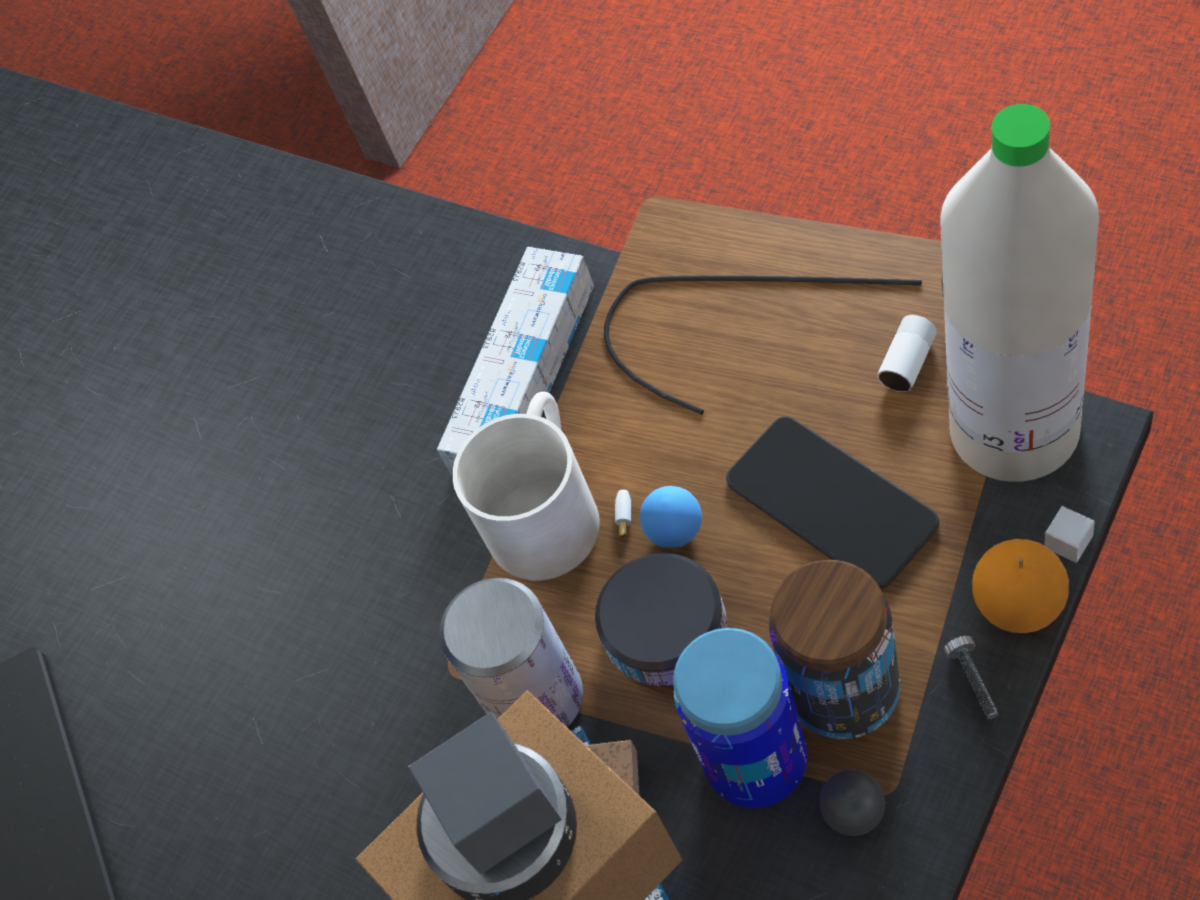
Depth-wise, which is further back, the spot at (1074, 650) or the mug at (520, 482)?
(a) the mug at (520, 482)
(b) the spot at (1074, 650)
b
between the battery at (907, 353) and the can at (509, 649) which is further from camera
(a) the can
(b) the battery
b
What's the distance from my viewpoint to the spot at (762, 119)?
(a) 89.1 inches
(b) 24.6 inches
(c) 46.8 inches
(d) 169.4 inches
a
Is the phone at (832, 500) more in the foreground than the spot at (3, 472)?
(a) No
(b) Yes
b
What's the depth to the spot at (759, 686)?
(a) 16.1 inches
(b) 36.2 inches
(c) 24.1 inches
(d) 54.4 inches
b
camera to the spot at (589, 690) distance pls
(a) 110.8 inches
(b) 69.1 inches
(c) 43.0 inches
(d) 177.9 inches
c
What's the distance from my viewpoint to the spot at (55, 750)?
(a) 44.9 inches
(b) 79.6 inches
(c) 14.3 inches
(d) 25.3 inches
a
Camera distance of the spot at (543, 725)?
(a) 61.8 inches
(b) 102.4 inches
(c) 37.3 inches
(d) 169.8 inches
c
